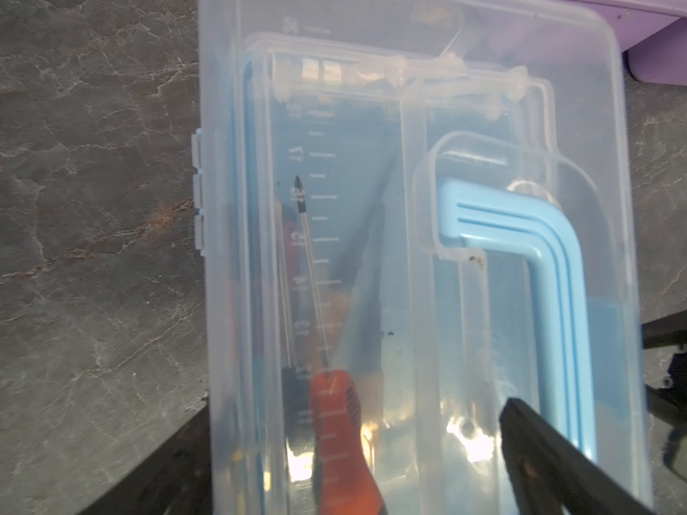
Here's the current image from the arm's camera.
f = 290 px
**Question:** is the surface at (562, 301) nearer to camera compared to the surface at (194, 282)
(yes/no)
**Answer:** yes

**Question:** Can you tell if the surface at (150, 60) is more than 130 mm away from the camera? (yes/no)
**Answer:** yes

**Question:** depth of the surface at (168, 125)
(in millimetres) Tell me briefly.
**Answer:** Roughly 182 mm.

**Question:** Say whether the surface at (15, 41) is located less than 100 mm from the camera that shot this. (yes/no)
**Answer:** no

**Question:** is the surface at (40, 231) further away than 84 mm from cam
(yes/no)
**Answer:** yes

